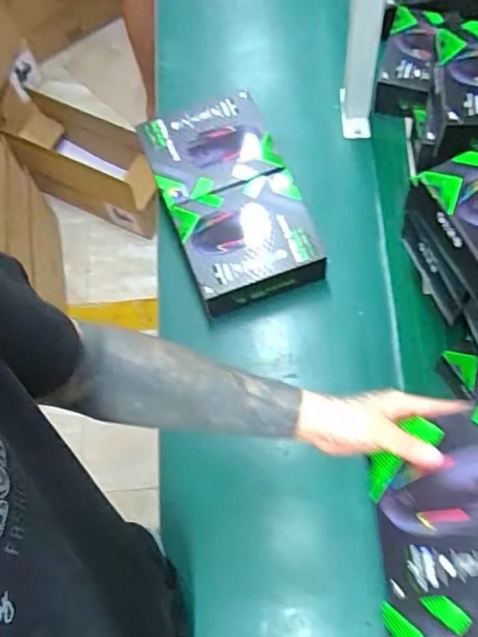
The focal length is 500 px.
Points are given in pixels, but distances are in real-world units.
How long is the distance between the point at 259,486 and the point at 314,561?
12.8 cm

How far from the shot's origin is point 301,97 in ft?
3.08

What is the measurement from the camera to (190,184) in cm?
80.7

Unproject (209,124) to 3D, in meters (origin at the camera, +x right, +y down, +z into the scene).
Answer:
(-0.031, -0.261, 0.853)

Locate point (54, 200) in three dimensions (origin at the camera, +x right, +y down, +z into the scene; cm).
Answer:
(-54.1, -30.9, 177.2)

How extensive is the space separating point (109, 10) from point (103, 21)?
0.04 m

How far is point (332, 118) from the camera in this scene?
0.90 meters

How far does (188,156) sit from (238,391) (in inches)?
18.86

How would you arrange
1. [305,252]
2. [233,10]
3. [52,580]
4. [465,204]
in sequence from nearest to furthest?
[52,580]
[465,204]
[305,252]
[233,10]

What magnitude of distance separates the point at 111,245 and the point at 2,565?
153.4 cm

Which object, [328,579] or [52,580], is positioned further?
[328,579]

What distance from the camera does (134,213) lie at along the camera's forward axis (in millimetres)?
1628

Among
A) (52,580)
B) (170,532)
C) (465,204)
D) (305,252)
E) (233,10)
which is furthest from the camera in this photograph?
(233,10)

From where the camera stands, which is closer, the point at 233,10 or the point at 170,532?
the point at 170,532

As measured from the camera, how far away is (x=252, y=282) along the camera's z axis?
2.375 ft

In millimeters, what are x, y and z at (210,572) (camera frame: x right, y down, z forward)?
(-37, 344, 623)

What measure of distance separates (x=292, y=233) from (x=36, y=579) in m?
0.57

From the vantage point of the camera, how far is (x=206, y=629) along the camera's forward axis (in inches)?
22.45

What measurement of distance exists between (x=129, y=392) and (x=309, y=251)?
376mm

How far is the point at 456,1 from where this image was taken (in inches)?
37.78

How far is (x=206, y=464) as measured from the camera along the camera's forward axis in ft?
2.27

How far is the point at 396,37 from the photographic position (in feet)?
2.96
